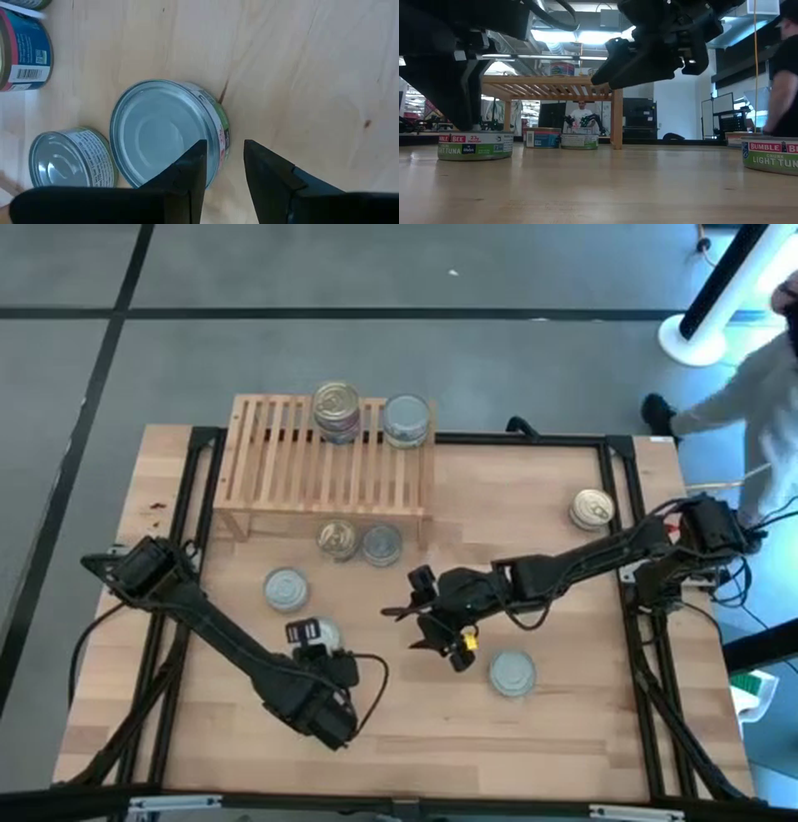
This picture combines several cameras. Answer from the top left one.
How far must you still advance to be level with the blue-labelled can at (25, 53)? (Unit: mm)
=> It's 97mm.
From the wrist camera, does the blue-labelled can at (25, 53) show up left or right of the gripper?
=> I'm going with left.
